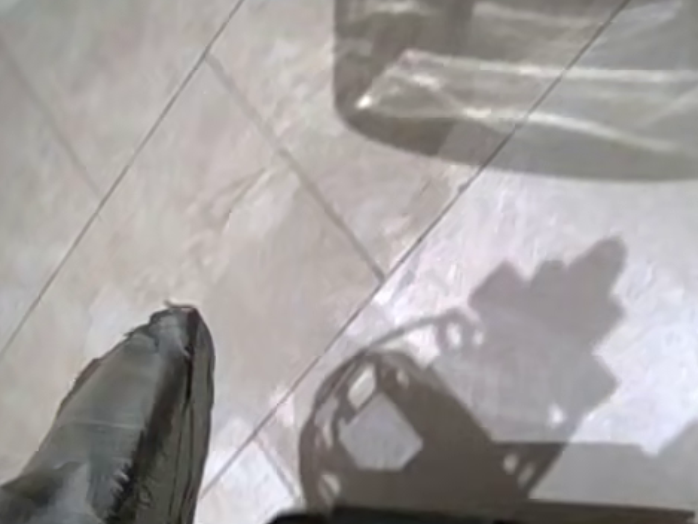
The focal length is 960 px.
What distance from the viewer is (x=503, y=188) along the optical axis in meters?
0.787

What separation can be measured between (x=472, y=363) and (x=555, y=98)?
0.726 ft

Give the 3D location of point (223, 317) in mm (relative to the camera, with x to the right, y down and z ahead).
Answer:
(-122, 57, 968)

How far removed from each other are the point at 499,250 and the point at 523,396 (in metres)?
0.121

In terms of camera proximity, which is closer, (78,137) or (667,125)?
(667,125)

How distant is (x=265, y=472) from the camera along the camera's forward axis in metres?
0.907

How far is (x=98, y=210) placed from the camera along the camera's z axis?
3.666 feet

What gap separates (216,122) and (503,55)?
33.1 centimetres

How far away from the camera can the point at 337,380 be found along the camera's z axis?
0.866 meters

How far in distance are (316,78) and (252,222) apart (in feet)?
0.493

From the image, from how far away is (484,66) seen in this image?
2.662ft

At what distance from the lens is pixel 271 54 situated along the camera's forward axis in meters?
0.965

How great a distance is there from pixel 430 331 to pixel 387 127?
187mm

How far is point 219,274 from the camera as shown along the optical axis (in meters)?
0.978

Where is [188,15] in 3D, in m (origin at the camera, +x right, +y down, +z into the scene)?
(-0.165, -0.255, 1.056)

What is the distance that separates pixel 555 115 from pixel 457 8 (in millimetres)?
140

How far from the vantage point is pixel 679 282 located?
0.684 metres

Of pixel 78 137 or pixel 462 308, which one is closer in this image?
pixel 462 308

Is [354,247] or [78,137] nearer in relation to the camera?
[354,247]

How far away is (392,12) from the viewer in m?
0.878

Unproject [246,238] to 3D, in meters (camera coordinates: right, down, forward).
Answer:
(-0.098, -0.021, 0.959)
